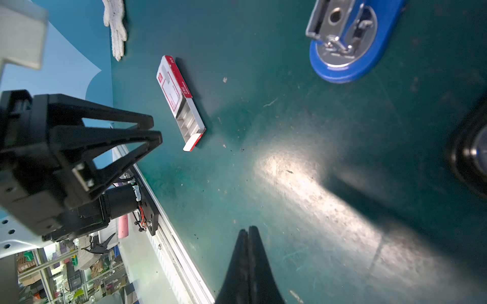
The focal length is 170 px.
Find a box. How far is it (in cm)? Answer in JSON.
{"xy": [173, 86], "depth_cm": 21.8}
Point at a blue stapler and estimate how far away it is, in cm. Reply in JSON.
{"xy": [349, 29], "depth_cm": 7.7}
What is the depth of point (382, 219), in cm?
9.5
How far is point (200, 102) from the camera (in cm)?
20.3
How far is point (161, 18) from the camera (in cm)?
24.8
